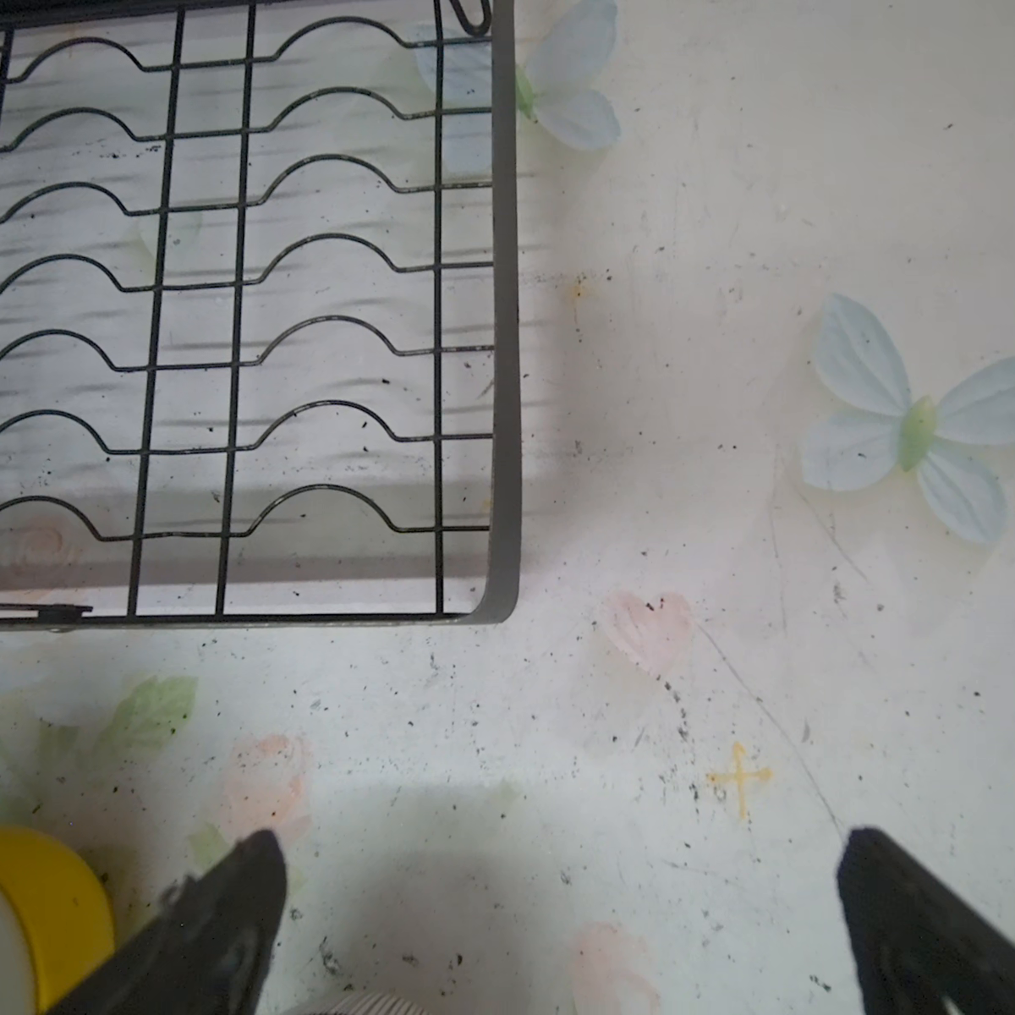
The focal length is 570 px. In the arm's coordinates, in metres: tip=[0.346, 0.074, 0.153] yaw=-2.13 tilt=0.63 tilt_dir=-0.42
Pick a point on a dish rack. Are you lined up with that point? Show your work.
Dish rack: pixel (143, 269)
Where the gripper would land if lowered straight down: (593, 724)
Error right in the image ≈ -0.207 m
Error up in the image ≈ 0.193 m
Image right, in the arm's axes = (cos(yaw), sin(yaw)) = (cos(-2.13), sin(-2.13)) = (-0.531, -0.848)
Image up, in the arm's axes = (-sin(yaw), cos(yaw)) = (0.848, -0.531)
Move = error right · image right + error up · image up = -0.207 · (-0.531, -0.848) + 0.193 · (0.848, -0.531) = (0.274, 0.073) m
Target = tip + move = (0.346, 0.074) + (0.274, 0.073) = (0.620, 0.147) m
Distance to move = √(0.274² + 0.073²) = 0.284 m
Lined up (within 0.02 m)? 0.284 ≥ 0.02, so no
